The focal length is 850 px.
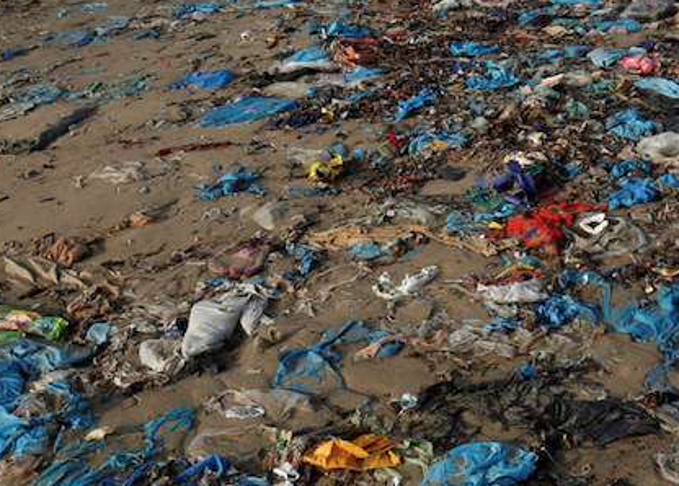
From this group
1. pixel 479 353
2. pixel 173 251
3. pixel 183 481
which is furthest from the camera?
pixel 173 251

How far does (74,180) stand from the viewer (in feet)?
13.0

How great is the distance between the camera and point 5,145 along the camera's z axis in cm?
430

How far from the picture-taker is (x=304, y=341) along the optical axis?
2.91m

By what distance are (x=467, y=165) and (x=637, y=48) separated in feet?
6.30

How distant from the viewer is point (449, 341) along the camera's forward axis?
2.90 metres

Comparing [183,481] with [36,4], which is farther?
[36,4]

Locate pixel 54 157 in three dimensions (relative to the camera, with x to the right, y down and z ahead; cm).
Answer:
(-146, -44, 419)

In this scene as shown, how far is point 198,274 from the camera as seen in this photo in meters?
3.24

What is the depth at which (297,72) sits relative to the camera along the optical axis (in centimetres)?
501

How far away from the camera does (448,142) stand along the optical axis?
4.12 metres

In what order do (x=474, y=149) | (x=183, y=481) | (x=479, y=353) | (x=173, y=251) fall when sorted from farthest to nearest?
(x=474, y=149) > (x=173, y=251) > (x=479, y=353) > (x=183, y=481)

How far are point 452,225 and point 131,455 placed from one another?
1.61m

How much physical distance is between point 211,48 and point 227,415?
3470 mm

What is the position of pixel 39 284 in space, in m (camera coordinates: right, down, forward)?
(-1.16, 0.16, 3.21)

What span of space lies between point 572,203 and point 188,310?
166 centimetres

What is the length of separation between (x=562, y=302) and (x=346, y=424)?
949mm

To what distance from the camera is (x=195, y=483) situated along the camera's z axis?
7.76 feet

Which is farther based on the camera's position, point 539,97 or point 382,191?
point 539,97

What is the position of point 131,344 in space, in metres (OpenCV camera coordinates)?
(-0.72, 0.34, 2.90)

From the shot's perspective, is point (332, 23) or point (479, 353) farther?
point (332, 23)

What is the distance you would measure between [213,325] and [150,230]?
0.79 meters

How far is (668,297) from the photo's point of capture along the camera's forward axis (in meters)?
3.12
